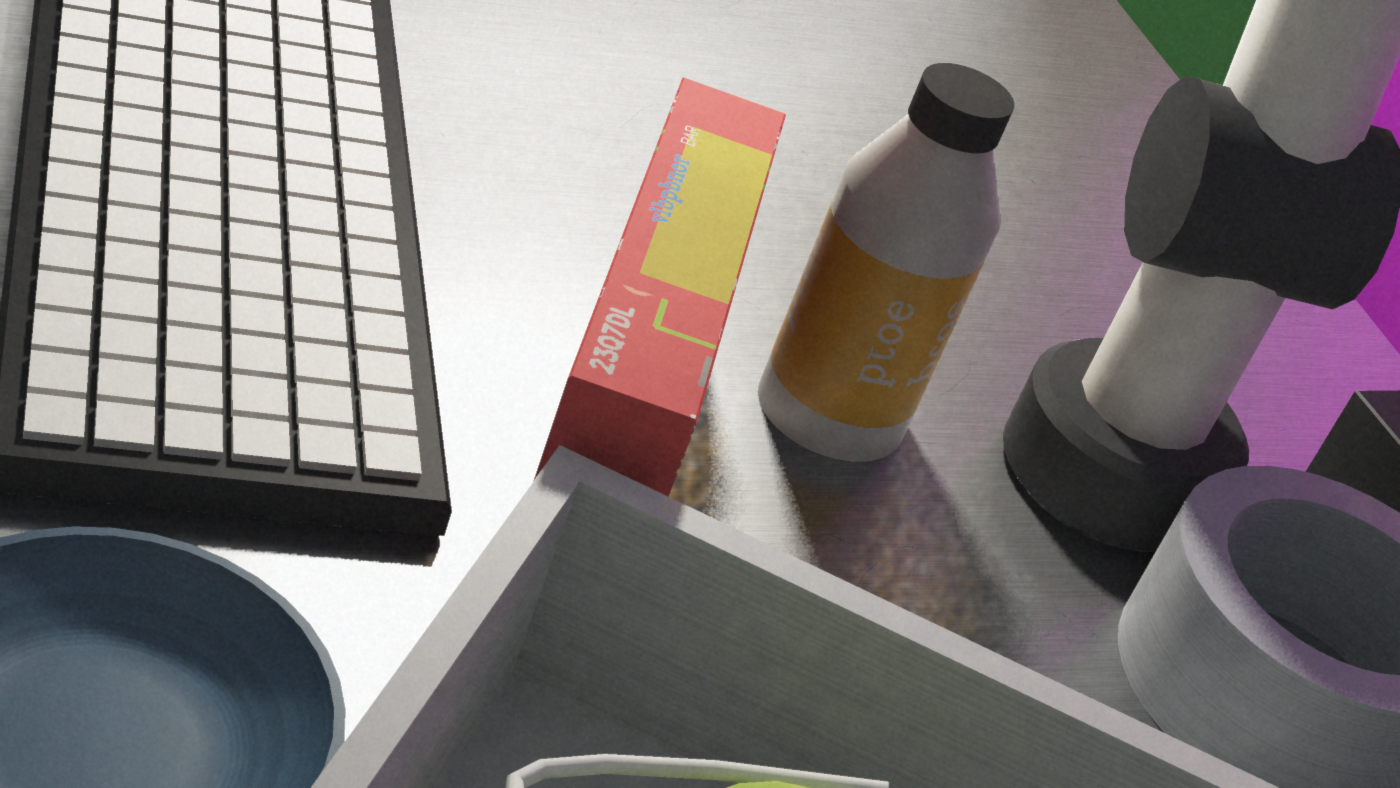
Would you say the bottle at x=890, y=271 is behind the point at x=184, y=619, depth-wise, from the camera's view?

Yes.

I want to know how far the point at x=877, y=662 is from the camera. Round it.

0.57 m.

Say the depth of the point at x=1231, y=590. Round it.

0.66 m.

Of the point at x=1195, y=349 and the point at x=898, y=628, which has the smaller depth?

The point at x=898, y=628.

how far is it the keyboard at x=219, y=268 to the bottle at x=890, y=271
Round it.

0.21 m.

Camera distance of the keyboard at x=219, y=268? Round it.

0.69 m.

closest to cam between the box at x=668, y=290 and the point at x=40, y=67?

The box at x=668, y=290.

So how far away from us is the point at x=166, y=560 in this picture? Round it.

0.59 m.

